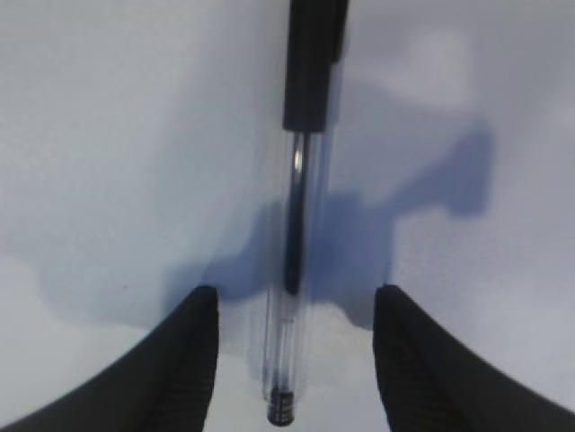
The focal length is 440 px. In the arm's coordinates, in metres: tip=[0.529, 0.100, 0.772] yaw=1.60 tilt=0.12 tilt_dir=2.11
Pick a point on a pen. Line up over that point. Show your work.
Pen: pixel (296, 226)
Spot straight below the gripper: (296, 318)
Gap right in the picture: about 0.000 m
Gap up in the picture: about 0.028 m
Picture right, in the arm's axes = (cos(yaw), sin(yaw)) = (cos(1.60), sin(1.60)) = (-0.029, 1.000)
Picture up, in the arm's axes = (-sin(yaw), cos(yaw)) = (-1.000, -0.029)
Move = gap right * picture right + gap up * picture up = 0.000 * (-0.029, 1.000) + 0.028 * (-1.000, -0.029) = (-0.028, -0.001) m
New position = tip + move = (0.529, 0.100) + (-0.028, -0.001) = (0.501, 0.099) m
Length of the move = sqrt((-0.028)^2 + (-0.001)^2) = 0.028 m
Lined up to begin with (within 0.02 m)? 0.028 >= 0.02, so no
